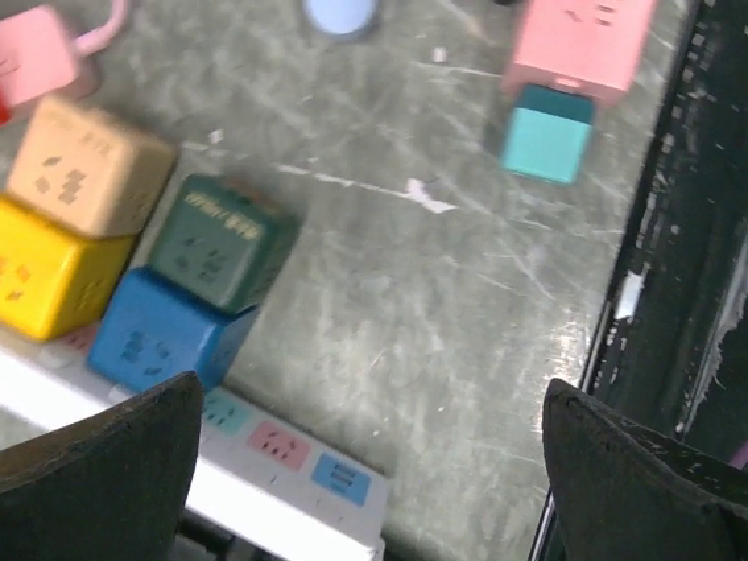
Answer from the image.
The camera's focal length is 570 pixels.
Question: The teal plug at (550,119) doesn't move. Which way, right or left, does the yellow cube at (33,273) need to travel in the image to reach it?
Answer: right

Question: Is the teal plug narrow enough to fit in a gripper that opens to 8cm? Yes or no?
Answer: Yes.

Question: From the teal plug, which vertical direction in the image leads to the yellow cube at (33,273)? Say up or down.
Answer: down

